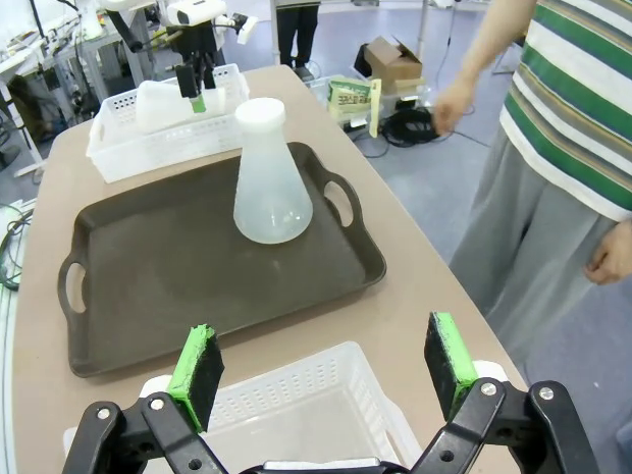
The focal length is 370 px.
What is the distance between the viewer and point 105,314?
1.331 ft

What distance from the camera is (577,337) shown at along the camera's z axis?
1192 mm

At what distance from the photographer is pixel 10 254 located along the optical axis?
2.143 ft

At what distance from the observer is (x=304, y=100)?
70.5cm

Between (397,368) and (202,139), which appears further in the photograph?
(202,139)

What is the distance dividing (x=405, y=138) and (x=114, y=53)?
7.076 feet

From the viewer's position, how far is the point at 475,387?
0.282ft

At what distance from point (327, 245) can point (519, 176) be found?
0.405 metres

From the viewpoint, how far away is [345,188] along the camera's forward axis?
48.4 centimetres

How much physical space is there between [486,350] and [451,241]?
1.311m

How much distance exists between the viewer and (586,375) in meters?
1.087

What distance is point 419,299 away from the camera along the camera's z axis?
16.33 inches

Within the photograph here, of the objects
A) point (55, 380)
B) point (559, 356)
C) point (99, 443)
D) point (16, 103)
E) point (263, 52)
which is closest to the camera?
point (99, 443)

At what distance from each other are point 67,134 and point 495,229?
0.991 metres

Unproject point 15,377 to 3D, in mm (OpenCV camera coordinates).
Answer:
(-399, 185, 344)

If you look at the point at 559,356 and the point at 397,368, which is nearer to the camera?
the point at 397,368

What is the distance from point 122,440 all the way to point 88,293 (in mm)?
429

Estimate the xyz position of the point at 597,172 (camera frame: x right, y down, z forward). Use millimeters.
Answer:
(418, -97, 428)

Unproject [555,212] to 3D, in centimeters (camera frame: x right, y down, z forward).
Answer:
(40.9, -4.3, 53.8)

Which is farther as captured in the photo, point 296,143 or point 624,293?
point 624,293

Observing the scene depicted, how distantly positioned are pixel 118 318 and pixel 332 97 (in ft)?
5.685

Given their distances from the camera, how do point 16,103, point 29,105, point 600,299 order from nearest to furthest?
point 600,299 < point 16,103 < point 29,105

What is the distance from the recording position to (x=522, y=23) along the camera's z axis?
48.0cm
